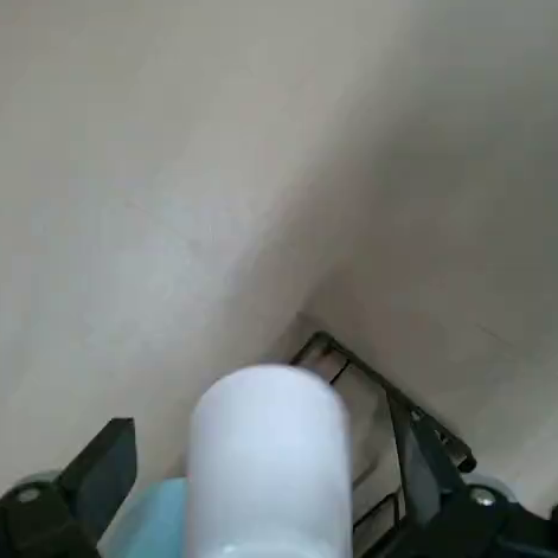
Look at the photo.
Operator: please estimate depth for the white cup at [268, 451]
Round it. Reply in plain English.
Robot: The distance between the lens and the white cup at [268, 451] is 6 inches.
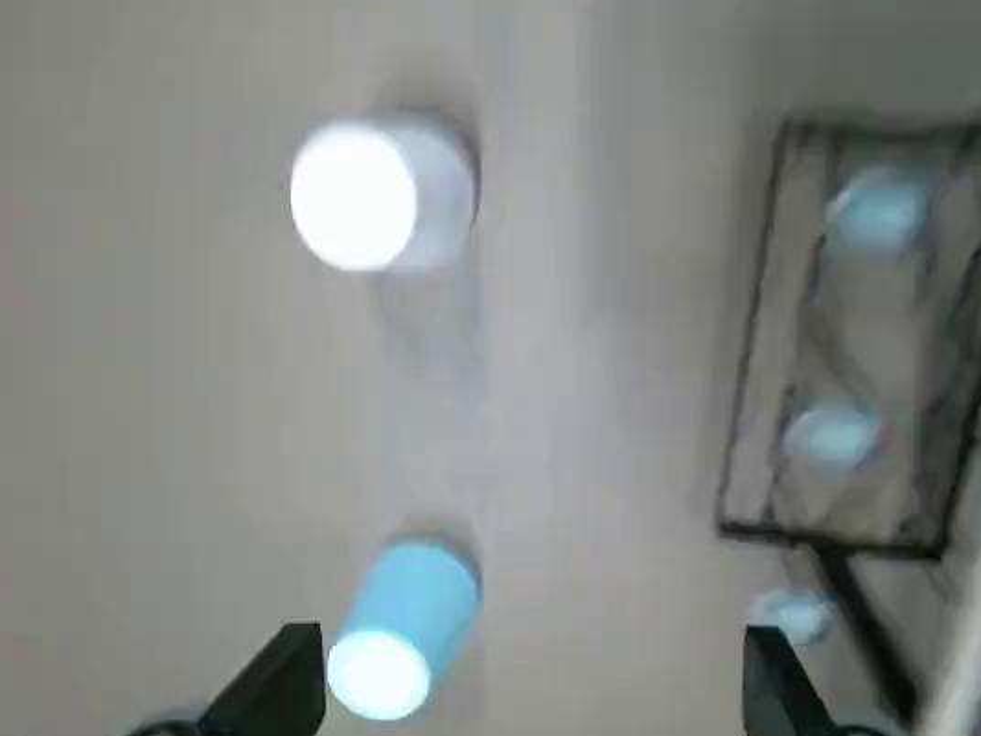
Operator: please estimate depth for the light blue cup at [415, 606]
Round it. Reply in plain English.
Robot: The distance between the lens and the light blue cup at [415, 606] is 16 inches.
